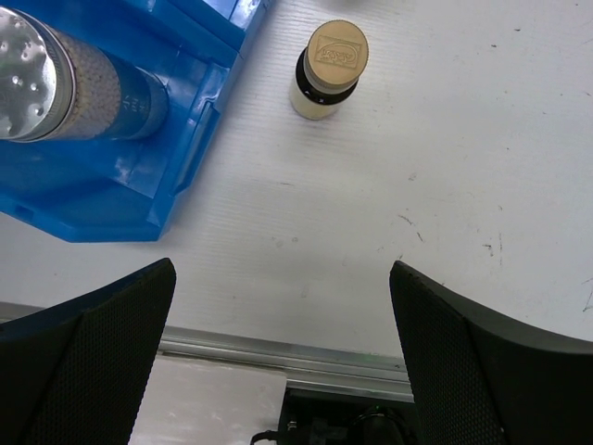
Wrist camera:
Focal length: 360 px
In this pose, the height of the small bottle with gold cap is 15.1 cm.
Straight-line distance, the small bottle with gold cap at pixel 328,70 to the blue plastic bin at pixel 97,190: 21.3 cm.
